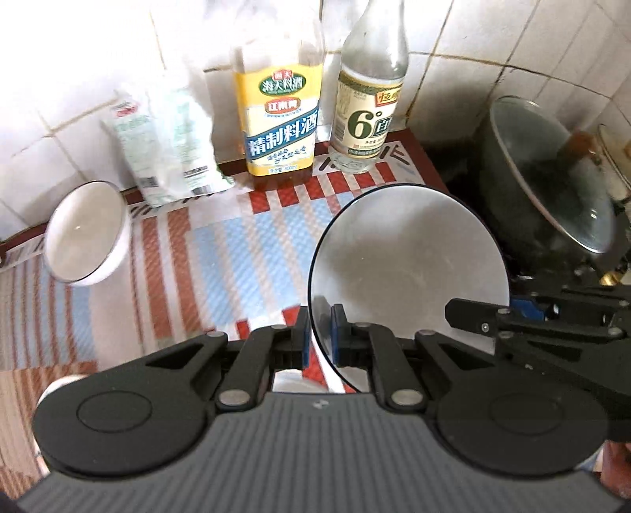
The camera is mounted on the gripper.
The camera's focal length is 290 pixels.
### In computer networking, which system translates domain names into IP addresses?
DNS (Domain Name System)

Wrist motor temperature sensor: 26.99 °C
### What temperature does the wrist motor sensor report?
26.99 °C

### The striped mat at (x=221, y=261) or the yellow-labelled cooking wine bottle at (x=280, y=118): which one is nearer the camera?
yellow-labelled cooking wine bottle

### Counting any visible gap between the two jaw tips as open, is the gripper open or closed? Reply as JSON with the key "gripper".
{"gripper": "open"}

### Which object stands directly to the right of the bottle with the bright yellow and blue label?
A clear bottle marked with a 6

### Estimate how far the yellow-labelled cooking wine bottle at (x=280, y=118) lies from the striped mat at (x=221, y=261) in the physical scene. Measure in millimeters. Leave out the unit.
154

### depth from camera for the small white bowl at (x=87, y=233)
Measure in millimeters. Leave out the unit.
266

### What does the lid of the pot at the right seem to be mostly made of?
The lid seems to be mostly made of clear glass.

